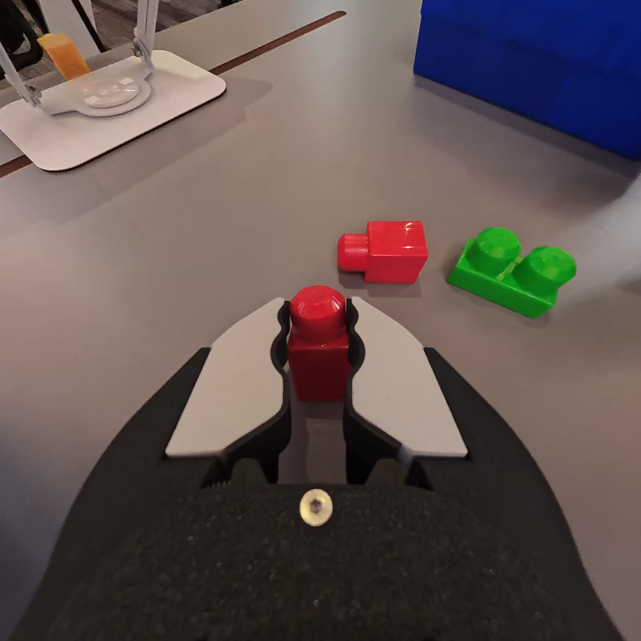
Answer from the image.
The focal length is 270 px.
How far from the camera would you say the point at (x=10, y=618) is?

about 12.2 cm

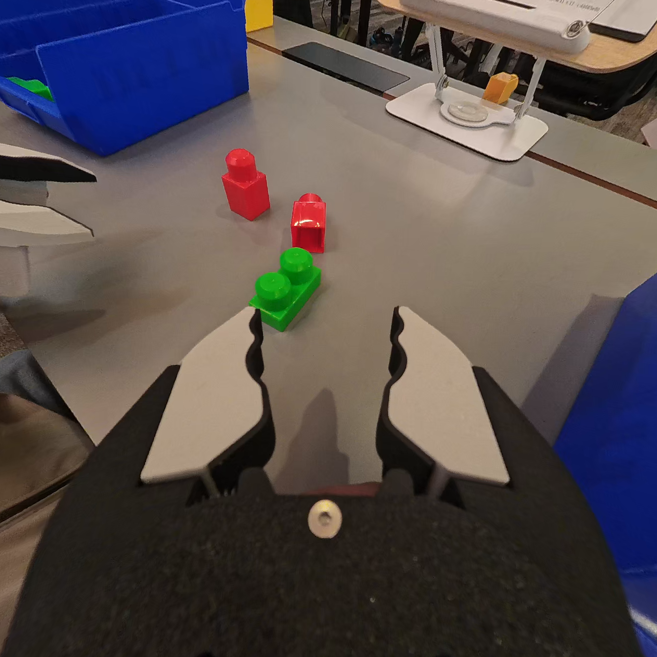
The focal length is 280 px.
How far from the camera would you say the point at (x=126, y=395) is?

about 19.6 cm

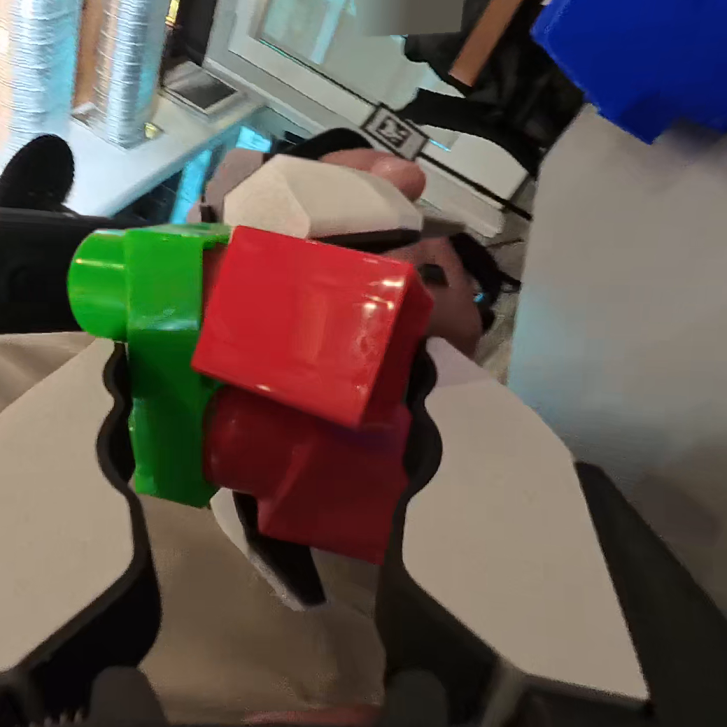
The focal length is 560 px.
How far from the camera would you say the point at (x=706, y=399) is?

about 20.8 cm

